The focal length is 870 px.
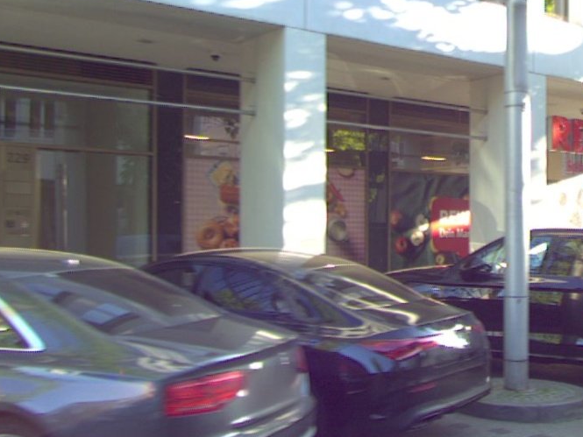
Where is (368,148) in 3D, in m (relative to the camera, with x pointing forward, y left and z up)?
(15.35, -1.40, 1.19)

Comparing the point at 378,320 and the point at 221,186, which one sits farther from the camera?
the point at 221,186

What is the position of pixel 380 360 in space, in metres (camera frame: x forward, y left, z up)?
(5.98, -0.63, -0.95)

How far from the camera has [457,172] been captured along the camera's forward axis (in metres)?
16.6

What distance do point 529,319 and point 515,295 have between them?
10.4 inches

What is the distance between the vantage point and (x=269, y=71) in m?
10.4

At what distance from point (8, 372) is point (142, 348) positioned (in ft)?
2.29

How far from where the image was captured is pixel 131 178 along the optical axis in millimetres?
13567

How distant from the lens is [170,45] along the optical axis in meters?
12.1

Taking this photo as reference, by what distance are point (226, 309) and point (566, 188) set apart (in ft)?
46.6

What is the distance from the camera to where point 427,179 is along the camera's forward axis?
16.2 metres

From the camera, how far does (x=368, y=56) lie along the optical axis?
12002 mm

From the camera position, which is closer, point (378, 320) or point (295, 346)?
point (295, 346)

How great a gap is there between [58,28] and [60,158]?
2.76 metres

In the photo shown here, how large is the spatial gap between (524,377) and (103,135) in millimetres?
8821

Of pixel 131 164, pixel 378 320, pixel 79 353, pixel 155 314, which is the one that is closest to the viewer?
pixel 79 353

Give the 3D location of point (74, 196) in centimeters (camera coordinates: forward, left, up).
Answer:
(1567, 367, 36)

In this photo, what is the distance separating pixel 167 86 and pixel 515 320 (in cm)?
723

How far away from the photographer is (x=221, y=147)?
1381 cm

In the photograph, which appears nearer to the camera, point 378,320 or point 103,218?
point 378,320

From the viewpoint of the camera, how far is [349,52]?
38.7ft

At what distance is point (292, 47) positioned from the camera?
1020 cm

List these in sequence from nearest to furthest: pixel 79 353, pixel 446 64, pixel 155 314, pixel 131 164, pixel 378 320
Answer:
pixel 79 353 < pixel 155 314 < pixel 378 320 < pixel 446 64 < pixel 131 164
